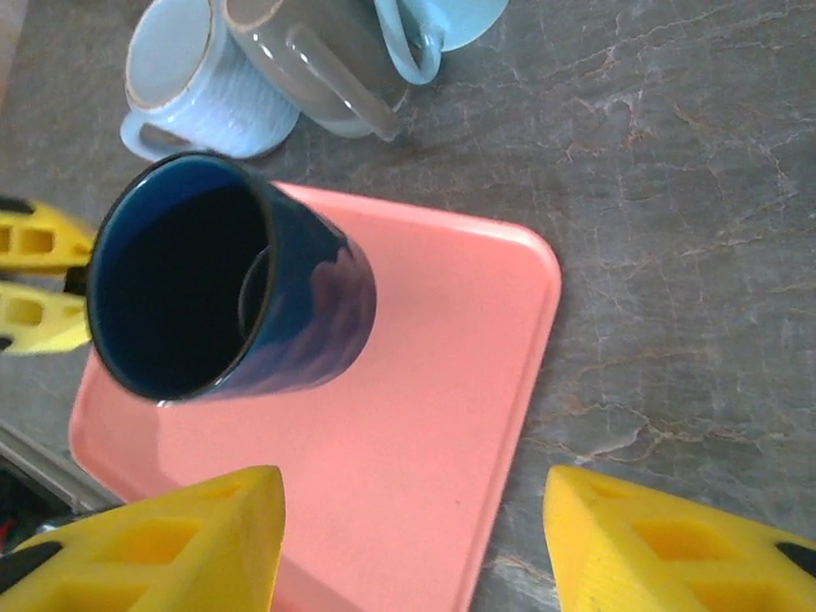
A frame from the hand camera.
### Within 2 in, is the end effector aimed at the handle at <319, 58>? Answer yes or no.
No.

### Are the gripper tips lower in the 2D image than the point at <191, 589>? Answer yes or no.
No.

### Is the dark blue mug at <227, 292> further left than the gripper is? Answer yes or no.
Yes.

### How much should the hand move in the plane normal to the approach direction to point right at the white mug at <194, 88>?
Left 5.4 in, up 2.2 in.

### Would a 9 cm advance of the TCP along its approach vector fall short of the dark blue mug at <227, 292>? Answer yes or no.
Yes.

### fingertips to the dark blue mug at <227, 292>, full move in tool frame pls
Left 3.6 in, down 1.2 in, forward 5.9 in.

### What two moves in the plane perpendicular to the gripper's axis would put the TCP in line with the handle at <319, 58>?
Left 2.0 in, up 2.9 in.

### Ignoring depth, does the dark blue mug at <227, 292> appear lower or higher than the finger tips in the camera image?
Higher.

